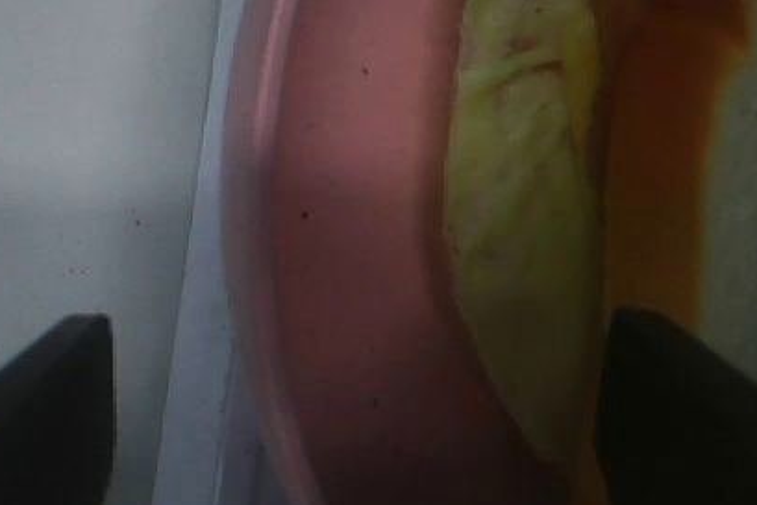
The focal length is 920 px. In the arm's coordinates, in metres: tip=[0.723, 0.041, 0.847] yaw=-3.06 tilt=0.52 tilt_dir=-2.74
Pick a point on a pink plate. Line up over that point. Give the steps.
Pink plate: pixel (426, 504)
Going straight down, the gripper lands at: (138, 200)
Gap right in the picture ≈ 0.031 m
Gap up in the picture ≈ -0.044 m
Picture right, in the arm's axes = (cos(yaw), sin(yaw)) = (cos(-3.06), sin(-3.06)) = (-0.997, -0.082)
Picture up, in the arm's axes = (-sin(yaw), cos(yaw)) = (0.082, -0.997)
Move = gap right × picture right + gap up × picture up = 0.031 × (-0.997, -0.082) + (-0.044) × (0.082, -0.997) = (-0.035, 0.041) m
New position = tip + move = (0.723, 0.041) + (-0.035, 0.041) = (0.688, 0.082) m
Distance to move = √((-0.035)² + 0.041²) = 0.054 m
Lined up already (within 0.02 m)? 0.054 ≥ 0.02, so no
